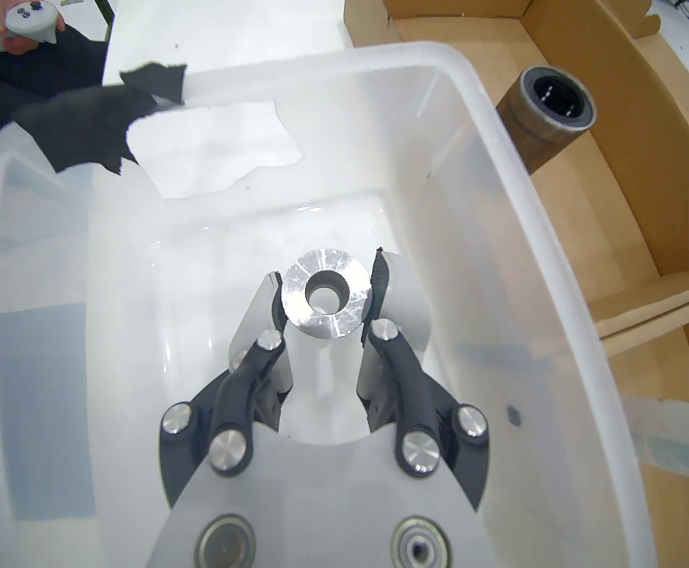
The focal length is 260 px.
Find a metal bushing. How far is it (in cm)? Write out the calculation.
Pixel: (331, 269)
Endpoints: (321, 337), (330, 248)
Apparent size = √((330 - 321)² + (337 - 248)²) = 89 px
Actual size ≈ 3.9 cm
Distance from the camera = focal length × actual size / apparent size = 260 × 3.9 / 89 = 11.4 cm
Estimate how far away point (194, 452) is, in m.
0.063
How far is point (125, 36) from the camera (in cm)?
22.5
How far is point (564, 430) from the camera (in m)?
0.085
